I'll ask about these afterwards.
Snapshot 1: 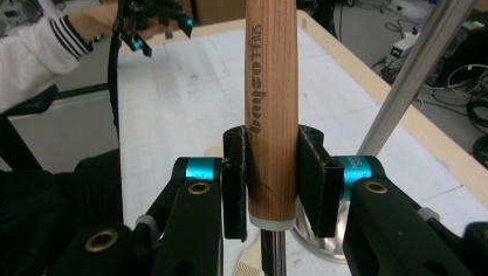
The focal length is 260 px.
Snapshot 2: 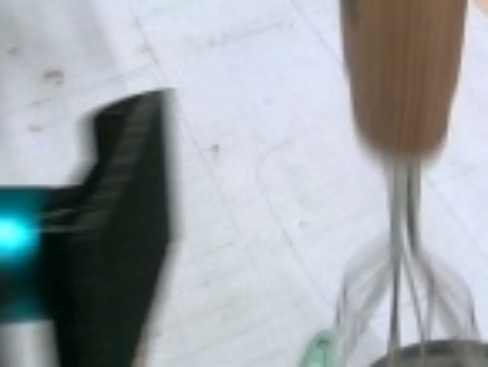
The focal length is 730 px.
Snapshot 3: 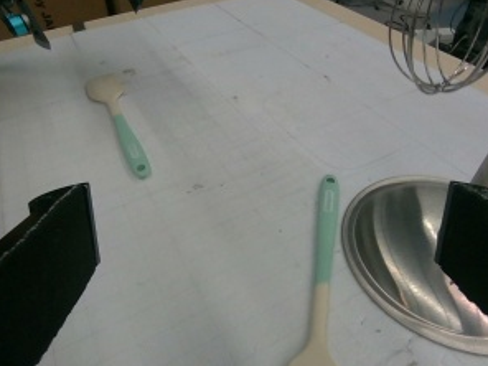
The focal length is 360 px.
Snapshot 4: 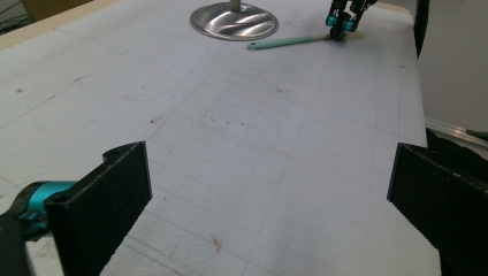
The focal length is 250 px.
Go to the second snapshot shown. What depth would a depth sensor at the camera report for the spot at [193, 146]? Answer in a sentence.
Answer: I'd say 51.3 centimetres.
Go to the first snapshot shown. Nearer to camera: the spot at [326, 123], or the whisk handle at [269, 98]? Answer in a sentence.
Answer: The whisk handle at [269, 98] is in front.
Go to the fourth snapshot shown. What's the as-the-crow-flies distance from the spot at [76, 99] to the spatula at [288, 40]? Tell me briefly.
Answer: Straight line: 29.0 centimetres.
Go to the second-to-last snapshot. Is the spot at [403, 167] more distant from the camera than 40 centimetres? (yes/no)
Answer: No.
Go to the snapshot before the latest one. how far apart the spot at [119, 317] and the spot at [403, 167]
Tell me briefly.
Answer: Estimated: 26.4 centimetres.
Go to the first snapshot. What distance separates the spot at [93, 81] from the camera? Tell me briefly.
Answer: 159.9 centimetres, roughly.
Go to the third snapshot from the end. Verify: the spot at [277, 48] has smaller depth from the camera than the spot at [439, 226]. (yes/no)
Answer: No.
